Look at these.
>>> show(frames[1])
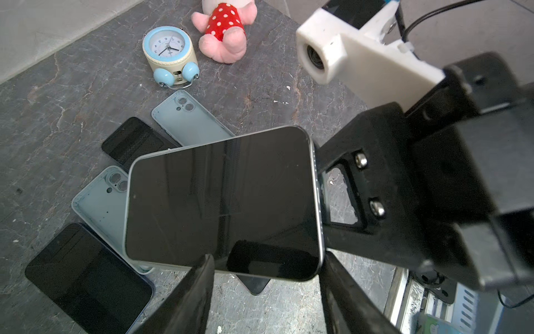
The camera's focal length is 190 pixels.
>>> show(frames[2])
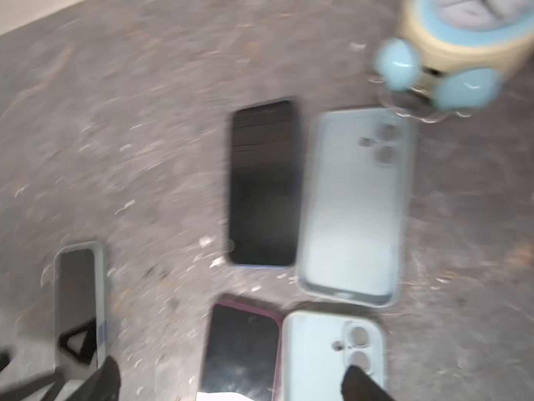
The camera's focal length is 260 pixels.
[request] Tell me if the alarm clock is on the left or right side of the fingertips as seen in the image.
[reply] Right
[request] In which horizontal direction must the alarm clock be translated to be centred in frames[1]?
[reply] Right
